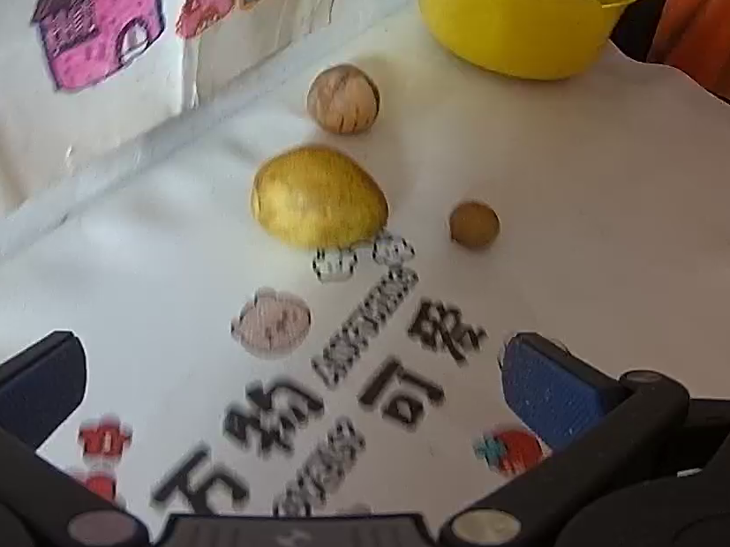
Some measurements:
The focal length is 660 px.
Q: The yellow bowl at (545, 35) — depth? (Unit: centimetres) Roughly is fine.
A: Roughly 47cm from the viewpoint.
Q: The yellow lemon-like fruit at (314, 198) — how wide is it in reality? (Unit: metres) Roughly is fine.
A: My estimate is 0.07m.
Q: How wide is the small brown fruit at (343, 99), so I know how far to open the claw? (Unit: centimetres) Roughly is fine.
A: My estimate is 5cm.
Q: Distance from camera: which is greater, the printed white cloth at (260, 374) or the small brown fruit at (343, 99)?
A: The small brown fruit, by depth.
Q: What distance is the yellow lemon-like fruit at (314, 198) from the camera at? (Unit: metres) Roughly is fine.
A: It's roughly 0.32m from the lens.
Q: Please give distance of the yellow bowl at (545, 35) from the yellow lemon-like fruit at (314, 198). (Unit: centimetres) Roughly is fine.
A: Approximately 26cm.
